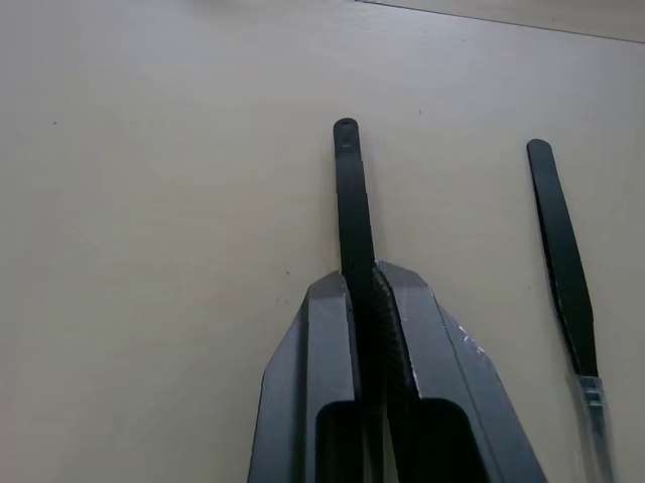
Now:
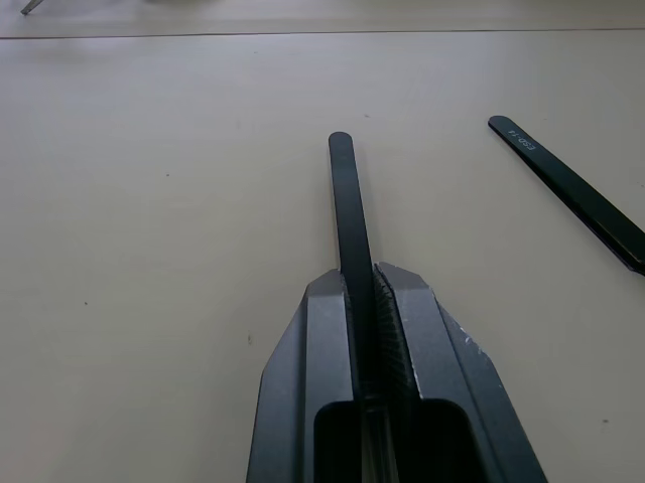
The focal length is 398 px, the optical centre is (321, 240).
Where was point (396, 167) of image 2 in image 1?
[590, 189]
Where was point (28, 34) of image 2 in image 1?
out of view
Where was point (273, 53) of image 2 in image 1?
[444, 34]
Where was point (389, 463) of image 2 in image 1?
on the gripper
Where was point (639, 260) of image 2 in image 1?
out of view
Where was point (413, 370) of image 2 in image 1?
on the gripper
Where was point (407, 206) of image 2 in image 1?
[606, 236]
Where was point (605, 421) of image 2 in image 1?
out of view
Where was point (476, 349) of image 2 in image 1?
on the gripper
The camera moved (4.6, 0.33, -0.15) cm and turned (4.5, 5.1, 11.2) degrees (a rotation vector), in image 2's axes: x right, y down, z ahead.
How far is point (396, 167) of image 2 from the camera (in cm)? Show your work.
Match in image 1: (590, 189)
Lens distortion: small
Corrected for the turn = (590, 189) rotated by (-4.5, -5.1, -11.2) degrees = (528, 178)
Parallax in x = 528 - 396 = 132 px
Pixels from centre = 528 - 321 = 207 px
Depth = (focal length · move right - pixels from centre · move ahead) / parallax = (398 · 4.6 - 207 · (-0.15)) / 132 = (1830.8 - (-31.05)) / 132 = 1861.85 / 132 = 14.1 cm
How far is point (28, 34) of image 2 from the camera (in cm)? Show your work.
Match in image 1: out of view, so can't triangulate
Depth ≈ 21.9 cm
